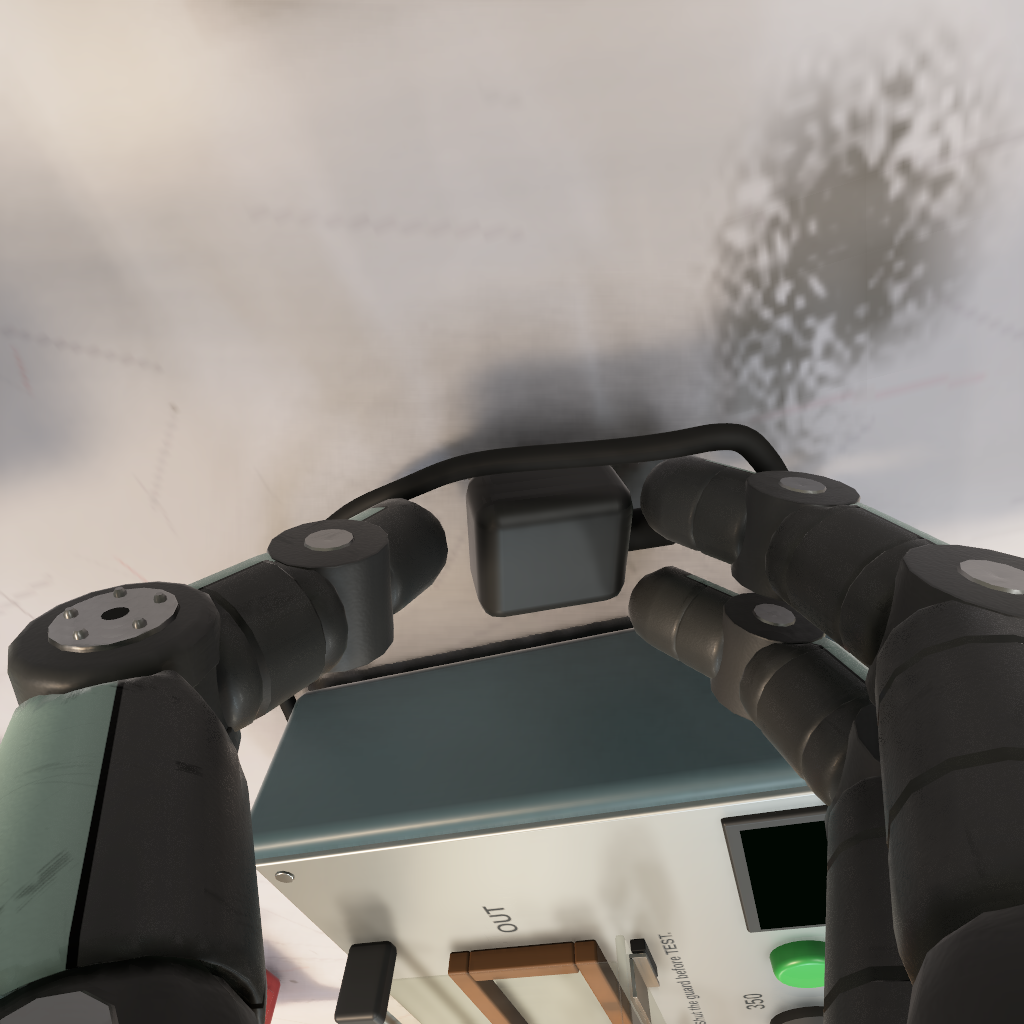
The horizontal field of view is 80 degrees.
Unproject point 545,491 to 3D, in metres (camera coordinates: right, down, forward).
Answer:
(0.008, -0.005, 0.144)

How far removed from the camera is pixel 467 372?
166 mm

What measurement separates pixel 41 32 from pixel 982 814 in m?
0.204

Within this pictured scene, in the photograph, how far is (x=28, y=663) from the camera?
3.19 inches

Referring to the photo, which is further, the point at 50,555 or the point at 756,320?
the point at 50,555

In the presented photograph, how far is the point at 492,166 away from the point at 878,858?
0.148 metres

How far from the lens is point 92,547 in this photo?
0.207 m

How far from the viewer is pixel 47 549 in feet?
0.683

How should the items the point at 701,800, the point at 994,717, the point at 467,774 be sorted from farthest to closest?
the point at 467,774 > the point at 701,800 > the point at 994,717

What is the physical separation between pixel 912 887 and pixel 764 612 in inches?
3.39

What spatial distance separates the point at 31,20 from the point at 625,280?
0.457ft

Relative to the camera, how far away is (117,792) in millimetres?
62

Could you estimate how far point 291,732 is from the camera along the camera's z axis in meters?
0.215

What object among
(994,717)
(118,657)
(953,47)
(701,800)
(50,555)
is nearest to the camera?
(994,717)

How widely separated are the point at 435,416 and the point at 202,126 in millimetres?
85

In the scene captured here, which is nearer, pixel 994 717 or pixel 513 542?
pixel 994 717

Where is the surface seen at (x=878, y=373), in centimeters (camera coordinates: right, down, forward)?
(9.8, -3.7, 16.2)

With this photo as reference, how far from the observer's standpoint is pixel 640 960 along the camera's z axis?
19.4cm

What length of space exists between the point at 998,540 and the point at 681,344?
124 millimetres

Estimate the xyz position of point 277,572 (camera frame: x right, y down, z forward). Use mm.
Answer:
(-43, 11, 110)

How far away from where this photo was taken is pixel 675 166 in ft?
0.450

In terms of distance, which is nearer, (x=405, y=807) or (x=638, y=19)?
(x=638, y=19)

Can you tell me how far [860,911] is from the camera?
0.075 meters
